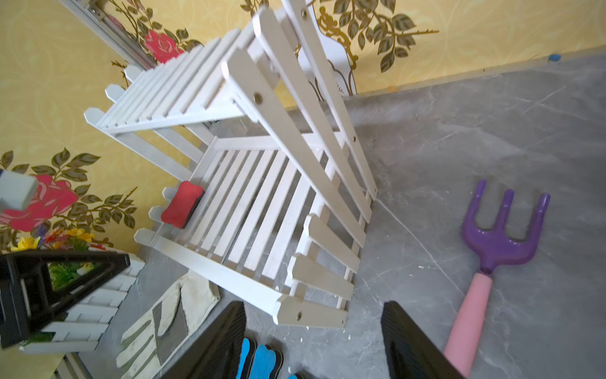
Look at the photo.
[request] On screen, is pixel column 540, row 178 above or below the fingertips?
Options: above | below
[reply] above
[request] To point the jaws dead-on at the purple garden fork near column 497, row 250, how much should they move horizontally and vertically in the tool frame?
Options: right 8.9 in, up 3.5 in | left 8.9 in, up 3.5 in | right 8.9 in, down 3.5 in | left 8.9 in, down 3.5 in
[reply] right 8.9 in, down 3.5 in
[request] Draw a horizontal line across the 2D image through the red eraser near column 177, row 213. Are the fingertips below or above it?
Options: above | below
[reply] below
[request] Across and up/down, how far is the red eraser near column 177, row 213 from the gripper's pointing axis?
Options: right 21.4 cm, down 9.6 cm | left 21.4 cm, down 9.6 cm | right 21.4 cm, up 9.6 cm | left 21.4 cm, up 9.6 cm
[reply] left 21.4 cm, down 9.6 cm
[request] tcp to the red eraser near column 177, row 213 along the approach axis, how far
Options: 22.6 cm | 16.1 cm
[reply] 22.6 cm
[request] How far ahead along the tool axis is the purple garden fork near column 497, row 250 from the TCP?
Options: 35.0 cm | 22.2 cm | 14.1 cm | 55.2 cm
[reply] 14.1 cm
